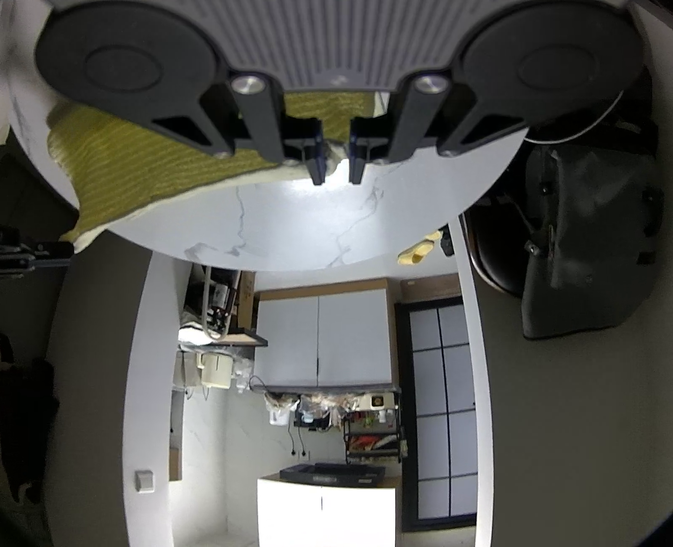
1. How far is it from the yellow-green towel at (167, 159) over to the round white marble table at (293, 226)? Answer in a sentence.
Between the yellow-green towel at (167, 159) and the round white marble table at (293, 226), the distance is 22.0 cm.
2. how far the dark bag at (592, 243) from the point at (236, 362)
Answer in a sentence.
The real-world distance between the dark bag at (592, 243) and the point at (236, 362) is approximately 232.8 cm.
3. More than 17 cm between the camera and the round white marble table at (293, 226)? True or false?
true
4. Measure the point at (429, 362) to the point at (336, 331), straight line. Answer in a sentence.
The 3D distance between the point at (429, 362) and the point at (336, 331) comes to 83.7 cm.
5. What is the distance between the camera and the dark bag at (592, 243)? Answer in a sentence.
The dark bag at (592, 243) is at a depth of 44.2 cm.
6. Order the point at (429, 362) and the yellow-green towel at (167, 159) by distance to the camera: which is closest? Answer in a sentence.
Between the point at (429, 362) and the yellow-green towel at (167, 159), the one that comes first in depth is the yellow-green towel at (167, 159).
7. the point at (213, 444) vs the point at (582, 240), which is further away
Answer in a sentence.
Seen from the camera, of the point at (213, 444) and the point at (582, 240) the further one is the point at (213, 444).
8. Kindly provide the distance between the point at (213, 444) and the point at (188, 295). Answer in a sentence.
The vector from the point at (213, 444) to the point at (188, 295) has a length of 168.8 cm.
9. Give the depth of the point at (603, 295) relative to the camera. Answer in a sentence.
The camera sees the point at (603, 295) at a depth of 46.2 cm.
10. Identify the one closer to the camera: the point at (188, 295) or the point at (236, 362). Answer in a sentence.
Checking the point at (188, 295) against the point at (236, 362), the one with less depth is the point at (188, 295).
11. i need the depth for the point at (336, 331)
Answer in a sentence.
From the lens, the point at (336, 331) is about 205.7 cm away.
